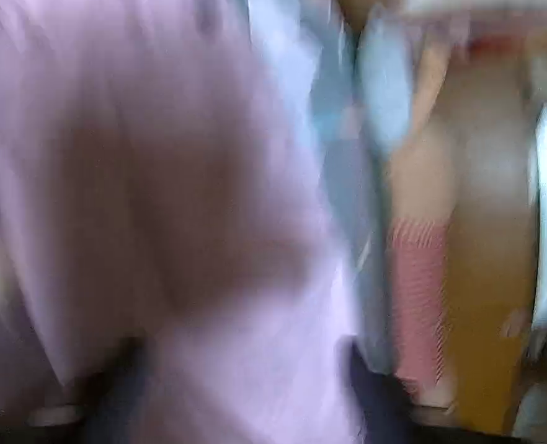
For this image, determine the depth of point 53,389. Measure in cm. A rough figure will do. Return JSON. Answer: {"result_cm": 9}
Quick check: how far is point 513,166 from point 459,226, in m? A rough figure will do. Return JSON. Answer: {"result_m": 0.26}
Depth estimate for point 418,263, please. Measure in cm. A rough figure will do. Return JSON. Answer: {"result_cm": 92}
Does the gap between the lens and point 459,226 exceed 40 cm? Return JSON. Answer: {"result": true}
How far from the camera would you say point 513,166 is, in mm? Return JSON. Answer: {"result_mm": 1004}
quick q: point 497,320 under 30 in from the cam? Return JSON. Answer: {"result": false}
